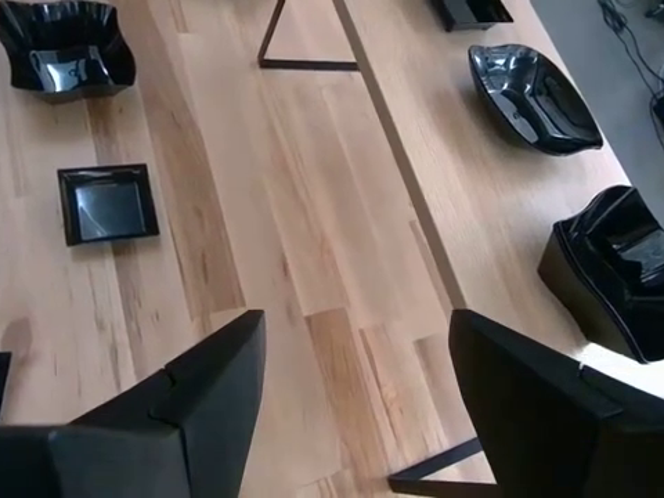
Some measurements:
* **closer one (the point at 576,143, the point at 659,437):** the point at 659,437
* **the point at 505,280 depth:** 262 millimeters
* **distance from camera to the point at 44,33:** 355 millimeters
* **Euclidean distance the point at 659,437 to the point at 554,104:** 312 millimeters
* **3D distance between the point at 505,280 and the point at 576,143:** 113 millimeters
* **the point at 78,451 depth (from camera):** 37 millimeters
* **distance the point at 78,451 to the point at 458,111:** 311 millimeters
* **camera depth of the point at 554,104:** 312 millimeters
